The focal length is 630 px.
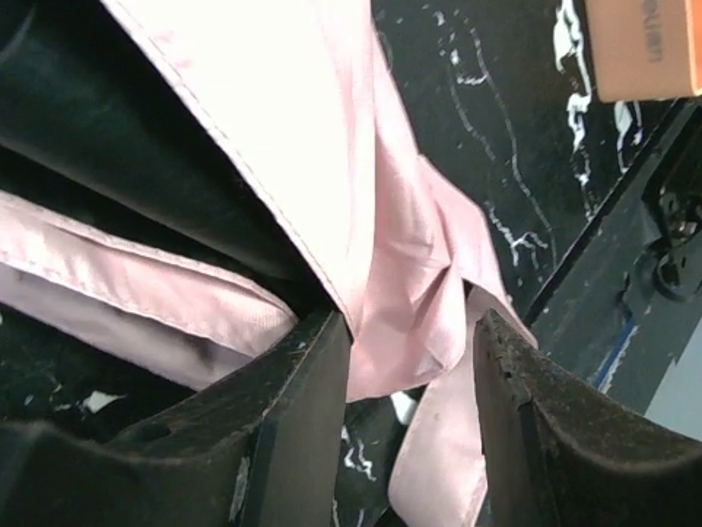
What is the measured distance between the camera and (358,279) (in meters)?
0.135

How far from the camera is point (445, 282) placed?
0.539 feet

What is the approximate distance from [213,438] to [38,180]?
6.9cm

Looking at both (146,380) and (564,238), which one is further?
(564,238)

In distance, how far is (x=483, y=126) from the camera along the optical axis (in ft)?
0.718

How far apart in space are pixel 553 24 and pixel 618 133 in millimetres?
73

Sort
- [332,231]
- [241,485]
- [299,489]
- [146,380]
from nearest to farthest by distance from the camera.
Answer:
[241,485] → [299,489] → [332,231] → [146,380]

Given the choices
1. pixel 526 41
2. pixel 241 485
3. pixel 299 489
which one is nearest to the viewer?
pixel 241 485

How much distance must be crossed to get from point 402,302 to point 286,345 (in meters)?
0.050

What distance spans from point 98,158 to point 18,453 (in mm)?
78

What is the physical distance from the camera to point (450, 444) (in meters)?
0.203

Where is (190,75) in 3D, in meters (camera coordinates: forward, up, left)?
(0.090, 0.026, 0.022)

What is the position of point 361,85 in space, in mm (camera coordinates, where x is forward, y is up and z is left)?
(136, 38, -3)

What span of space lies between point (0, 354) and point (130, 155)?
0.053m

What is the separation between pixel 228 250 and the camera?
0.127 meters

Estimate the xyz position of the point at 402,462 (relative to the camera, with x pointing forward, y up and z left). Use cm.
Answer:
(20.5, -6.4, -1.7)

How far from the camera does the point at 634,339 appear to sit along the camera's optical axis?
31.9 centimetres

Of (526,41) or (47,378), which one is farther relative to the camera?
(526,41)

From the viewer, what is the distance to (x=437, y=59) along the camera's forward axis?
0.657ft

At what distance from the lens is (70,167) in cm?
10.7

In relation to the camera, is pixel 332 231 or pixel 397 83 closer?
pixel 332 231

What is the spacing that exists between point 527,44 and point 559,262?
9.1 cm

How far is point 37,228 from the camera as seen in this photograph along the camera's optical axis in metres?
0.119
